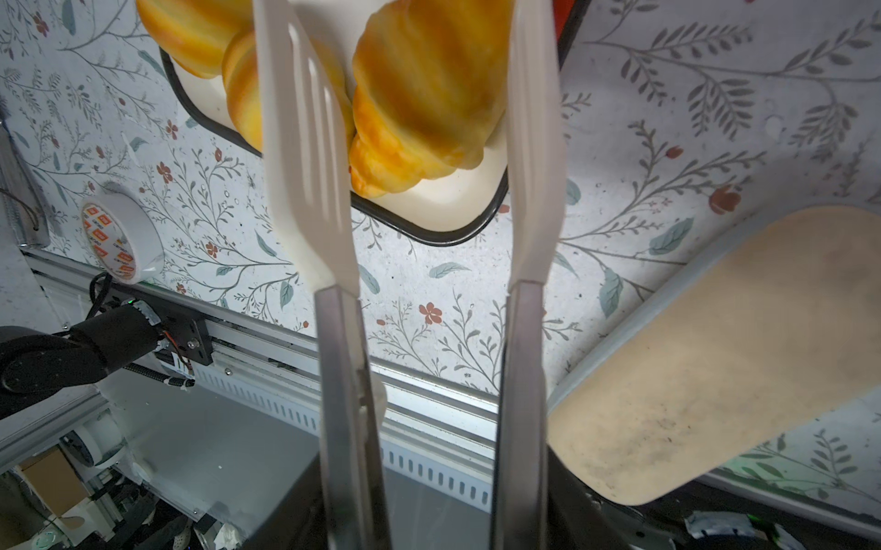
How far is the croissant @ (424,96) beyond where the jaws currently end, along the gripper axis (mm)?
88 mm
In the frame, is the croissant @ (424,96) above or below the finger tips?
Above
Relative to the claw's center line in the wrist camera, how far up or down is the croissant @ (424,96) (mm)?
Up 91 mm
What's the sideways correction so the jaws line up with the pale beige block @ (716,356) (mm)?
Right 123 mm
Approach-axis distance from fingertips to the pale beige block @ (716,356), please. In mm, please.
45 mm
